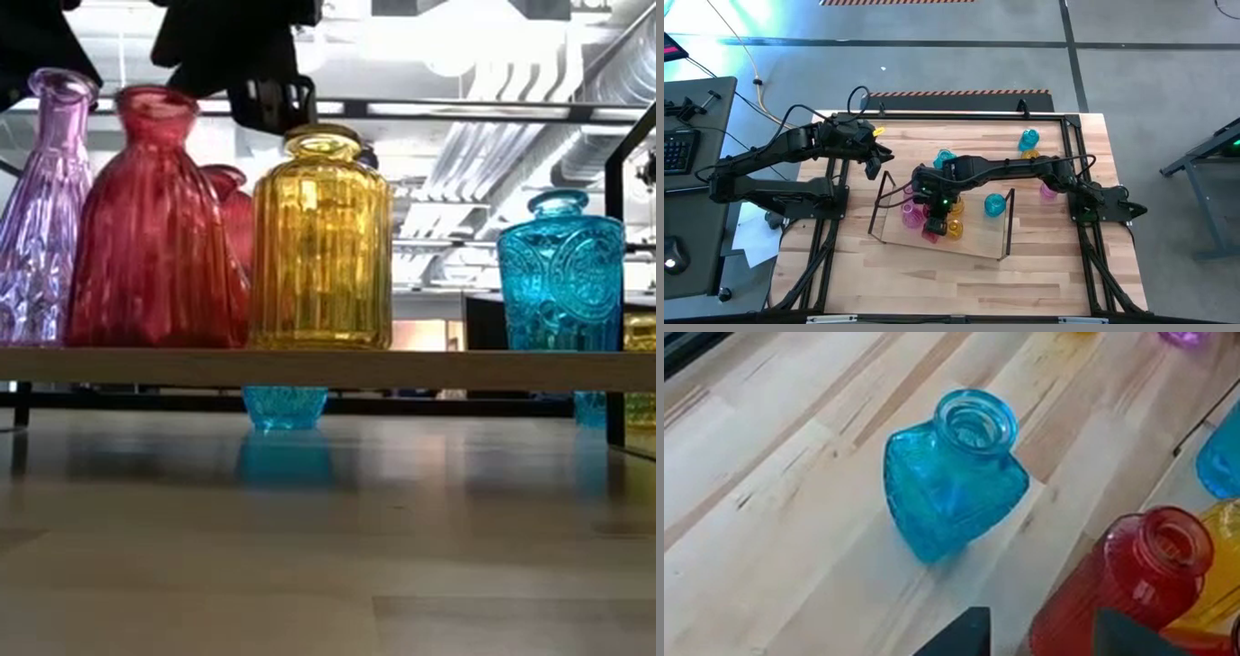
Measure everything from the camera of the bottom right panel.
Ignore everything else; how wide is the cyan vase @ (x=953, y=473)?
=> About 7.7 cm.
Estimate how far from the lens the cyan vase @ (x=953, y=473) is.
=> About 30.7 cm.
